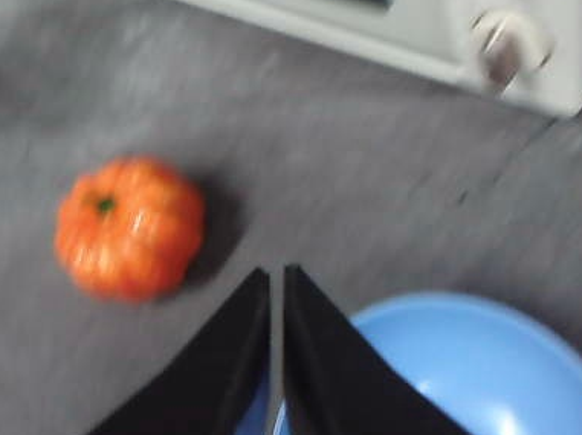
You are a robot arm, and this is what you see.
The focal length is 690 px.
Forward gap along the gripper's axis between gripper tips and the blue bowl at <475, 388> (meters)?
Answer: 0.14 m.
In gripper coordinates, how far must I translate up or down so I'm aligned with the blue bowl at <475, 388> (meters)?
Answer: 0.15 m down.
